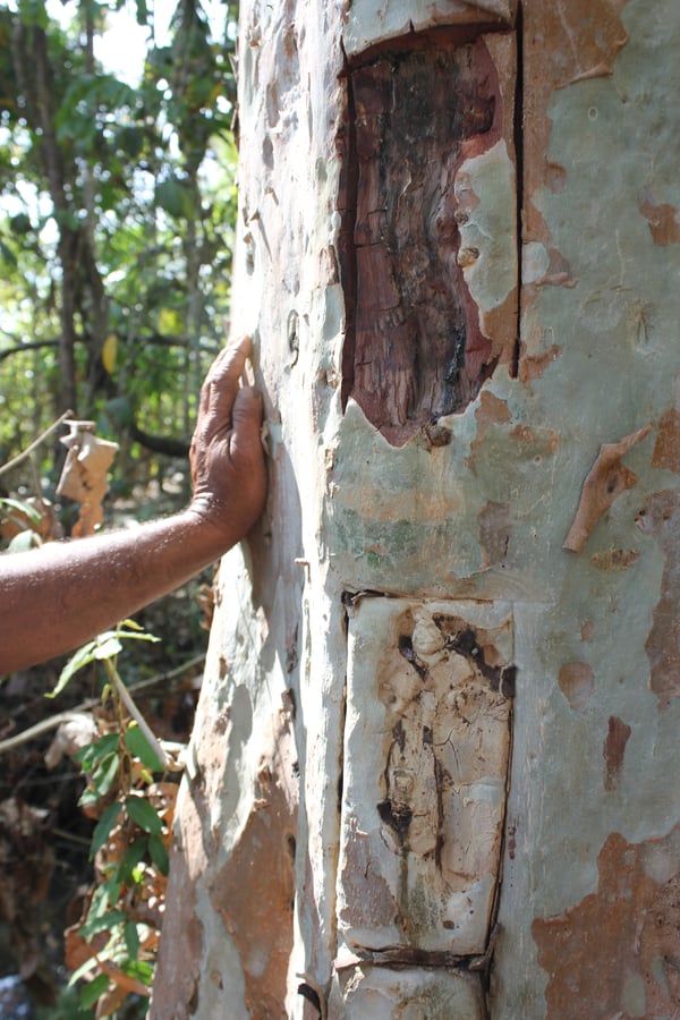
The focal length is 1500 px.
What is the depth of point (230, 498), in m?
1.249
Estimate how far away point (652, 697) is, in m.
1.040
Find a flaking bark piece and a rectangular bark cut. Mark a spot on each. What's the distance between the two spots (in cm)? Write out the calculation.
Flaking bark piece: at (603, 487), depth ≈ 103.8 cm
Rectangular bark cut: at (428, 228), depth ≈ 107.1 cm
Offset in the image plane ≈ 22.1 cm
Depth offset = 107.1 - 103.8 = 3.3 cm
Distance = √(offset in the image plane² + depth offset²) = √(22.1² + 3.3²) = 22.3 cm
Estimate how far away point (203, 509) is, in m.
1.249
